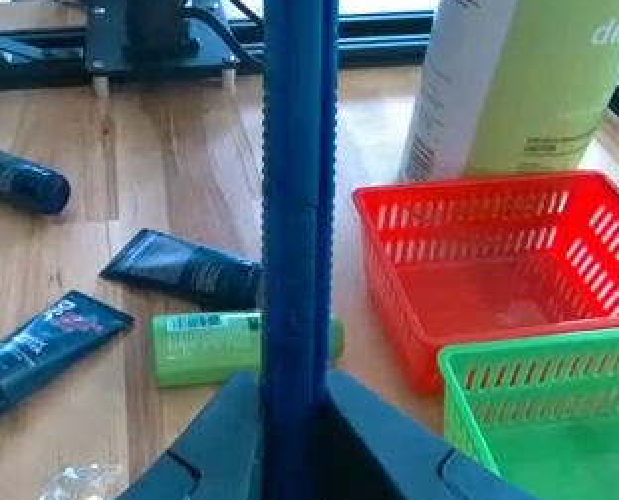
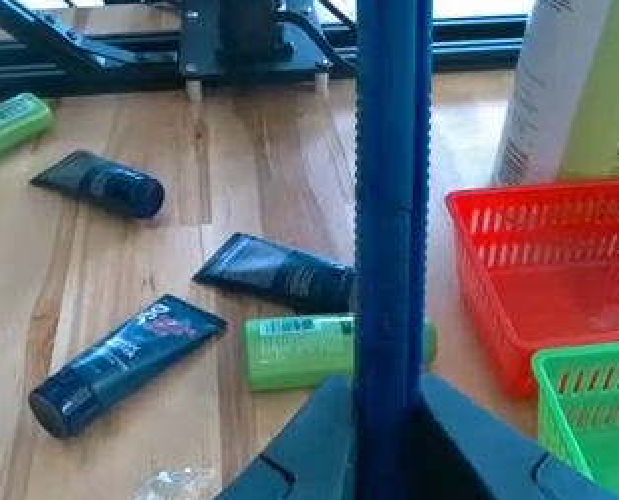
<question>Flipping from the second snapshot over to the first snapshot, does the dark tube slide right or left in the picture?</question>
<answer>Left</answer>
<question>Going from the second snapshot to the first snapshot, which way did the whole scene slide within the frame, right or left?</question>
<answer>Left</answer>
